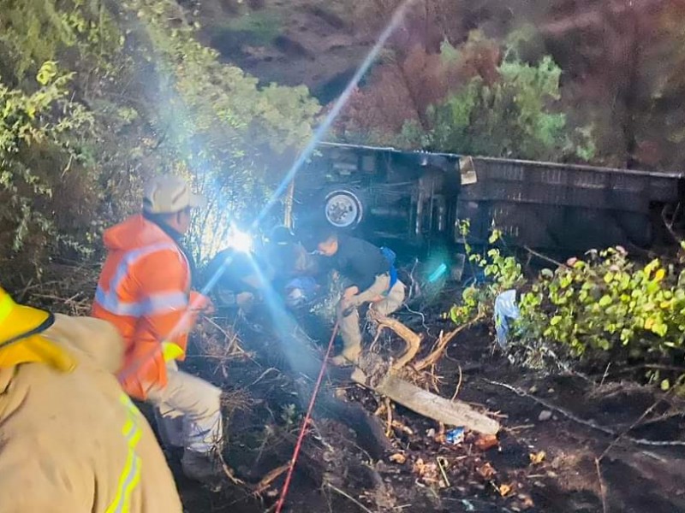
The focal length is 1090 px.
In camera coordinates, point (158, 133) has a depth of 5.34 meters.
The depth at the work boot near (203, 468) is 4.78 meters.
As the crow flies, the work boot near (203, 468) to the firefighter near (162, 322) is 0.67 meters.
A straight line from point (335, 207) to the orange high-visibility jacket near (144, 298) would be 0.99 meters long.
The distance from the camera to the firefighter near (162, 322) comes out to 4.83 meters.
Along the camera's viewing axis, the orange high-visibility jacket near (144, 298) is 4.80 meters out.
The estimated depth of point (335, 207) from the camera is 5.13 meters.
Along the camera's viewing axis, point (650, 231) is 4.88 meters out.
